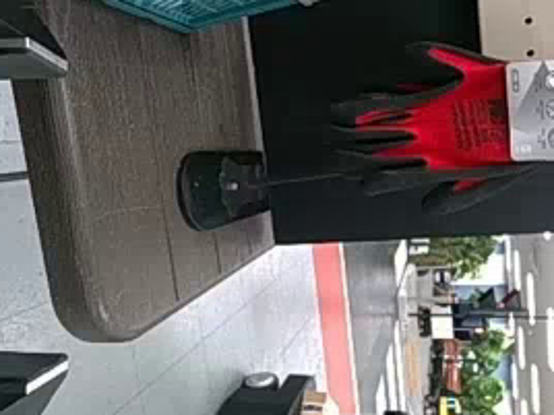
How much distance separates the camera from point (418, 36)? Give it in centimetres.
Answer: 48.0
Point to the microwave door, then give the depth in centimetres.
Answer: Not found
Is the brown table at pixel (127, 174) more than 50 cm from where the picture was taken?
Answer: No
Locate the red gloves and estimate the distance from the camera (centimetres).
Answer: (447, 122), 35.7 cm
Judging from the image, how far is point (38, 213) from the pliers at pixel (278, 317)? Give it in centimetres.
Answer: Pliers not found
